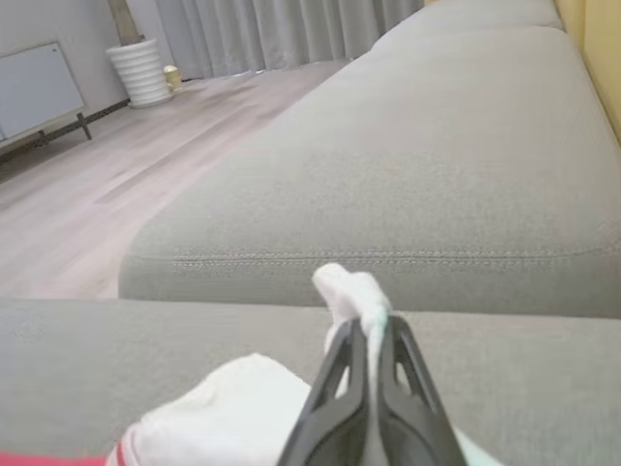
Give the depth of the spot at pixel (106, 193) relative to the camera.
1.96 m.

So how far away from us is the spot at pixel (104, 245) in this picture?
1.53 m.

By how much does the camera's distance to the spot at pixel (353, 6) exceed its distance to the spot at pixel (545, 336)?
3.27 m.

Which sits further from the lens, the spot at pixel (14, 181) or the spot at pixel (213, 237)?
The spot at pixel (14, 181).

